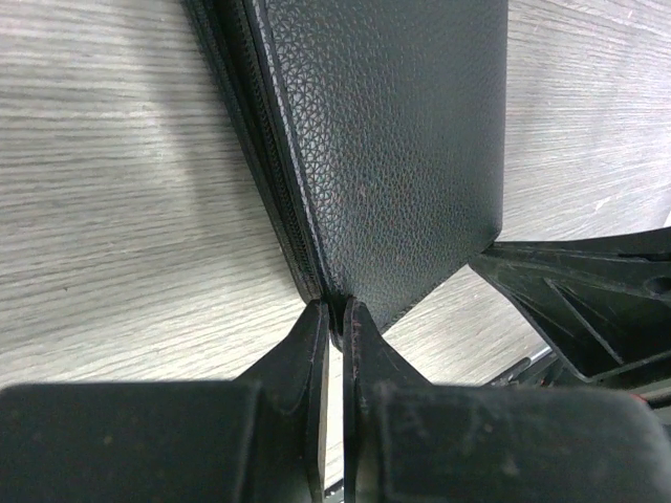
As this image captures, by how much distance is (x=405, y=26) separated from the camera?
14.4cm

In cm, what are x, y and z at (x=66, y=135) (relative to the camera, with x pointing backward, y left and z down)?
(-11.3, 6.7, -2.9)

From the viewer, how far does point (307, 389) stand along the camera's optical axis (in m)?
0.08

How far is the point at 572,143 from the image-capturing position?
30.7 cm

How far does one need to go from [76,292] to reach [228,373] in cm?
7.2

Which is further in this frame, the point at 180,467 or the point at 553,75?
the point at 553,75

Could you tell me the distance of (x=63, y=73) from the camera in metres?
0.11

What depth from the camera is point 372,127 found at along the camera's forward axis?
0.14m

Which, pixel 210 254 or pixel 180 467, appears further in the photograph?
pixel 210 254

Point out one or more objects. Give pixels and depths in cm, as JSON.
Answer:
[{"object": "black case", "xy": [389, 127], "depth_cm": 15.1}]

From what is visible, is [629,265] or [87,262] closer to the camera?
[87,262]

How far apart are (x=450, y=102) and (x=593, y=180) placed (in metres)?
0.25

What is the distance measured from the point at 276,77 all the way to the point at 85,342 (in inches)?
3.82

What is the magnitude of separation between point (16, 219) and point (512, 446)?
12.5 centimetres

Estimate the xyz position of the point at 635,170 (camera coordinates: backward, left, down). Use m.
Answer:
(-0.424, -0.285, -0.077)

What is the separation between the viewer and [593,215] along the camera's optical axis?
0.40 metres

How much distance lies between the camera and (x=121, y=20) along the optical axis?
110mm

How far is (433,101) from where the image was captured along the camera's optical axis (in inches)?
6.43
